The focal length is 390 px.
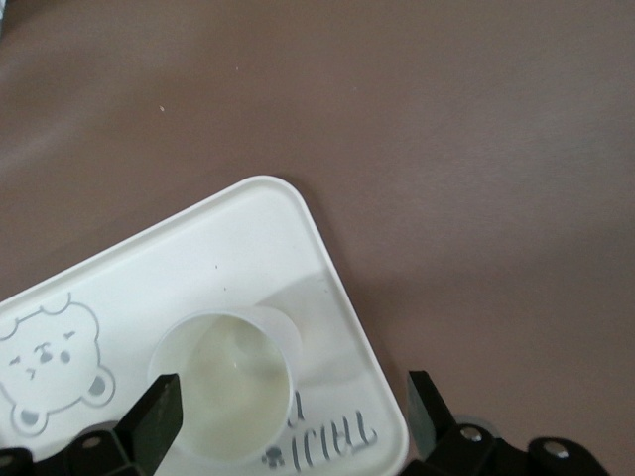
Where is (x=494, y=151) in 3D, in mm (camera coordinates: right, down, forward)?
(117, -59, 256)

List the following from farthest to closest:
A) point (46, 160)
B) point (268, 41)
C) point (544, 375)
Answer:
point (46, 160), point (268, 41), point (544, 375)

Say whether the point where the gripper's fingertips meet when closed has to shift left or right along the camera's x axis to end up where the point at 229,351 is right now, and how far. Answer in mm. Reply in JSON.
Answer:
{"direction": "left", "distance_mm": 54}

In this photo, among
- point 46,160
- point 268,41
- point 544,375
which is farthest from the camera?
point 46,160

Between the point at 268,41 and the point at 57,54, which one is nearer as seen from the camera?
the point at 268,41

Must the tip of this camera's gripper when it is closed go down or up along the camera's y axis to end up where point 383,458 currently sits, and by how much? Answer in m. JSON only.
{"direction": "down", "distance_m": 0.089}

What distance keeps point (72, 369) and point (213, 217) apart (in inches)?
6.48

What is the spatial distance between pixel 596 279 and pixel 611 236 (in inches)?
1.15

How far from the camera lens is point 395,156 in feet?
0.871

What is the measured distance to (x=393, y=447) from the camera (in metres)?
0.257

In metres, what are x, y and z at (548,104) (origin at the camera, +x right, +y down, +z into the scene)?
(0.151, -0.090, 0.252)

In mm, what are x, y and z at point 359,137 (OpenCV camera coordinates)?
(28, -72, 269)

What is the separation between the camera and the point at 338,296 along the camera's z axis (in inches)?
10.43

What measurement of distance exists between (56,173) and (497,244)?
0.335 m

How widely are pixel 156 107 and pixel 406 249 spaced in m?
0.214

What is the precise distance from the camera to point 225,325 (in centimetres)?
27.0

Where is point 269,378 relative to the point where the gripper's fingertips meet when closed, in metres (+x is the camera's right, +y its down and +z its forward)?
(-0.025, 0.038, 0.105)

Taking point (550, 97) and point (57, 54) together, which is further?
point (57, 54)

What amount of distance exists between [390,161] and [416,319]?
0.110 meters

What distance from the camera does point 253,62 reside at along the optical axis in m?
0.281

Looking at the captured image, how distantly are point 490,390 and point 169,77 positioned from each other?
0.321 metres

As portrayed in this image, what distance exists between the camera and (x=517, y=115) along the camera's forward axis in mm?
255

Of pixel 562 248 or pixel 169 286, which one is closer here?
pixel 562 248

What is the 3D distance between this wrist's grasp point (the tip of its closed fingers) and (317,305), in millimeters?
105

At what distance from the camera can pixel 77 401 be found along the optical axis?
294 mm

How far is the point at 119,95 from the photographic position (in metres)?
0.295

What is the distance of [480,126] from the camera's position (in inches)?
10.15
